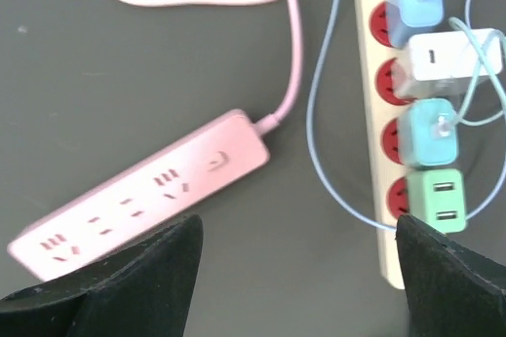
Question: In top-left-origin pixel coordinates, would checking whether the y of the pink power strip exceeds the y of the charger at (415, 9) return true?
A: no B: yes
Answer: B

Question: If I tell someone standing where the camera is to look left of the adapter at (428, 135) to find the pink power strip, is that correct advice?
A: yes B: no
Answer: A

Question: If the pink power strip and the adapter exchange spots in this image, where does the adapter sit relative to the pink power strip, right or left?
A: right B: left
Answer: B

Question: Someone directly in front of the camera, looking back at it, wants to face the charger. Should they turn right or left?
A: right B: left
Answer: B

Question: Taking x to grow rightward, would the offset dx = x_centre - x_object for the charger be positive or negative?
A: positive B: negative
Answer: B

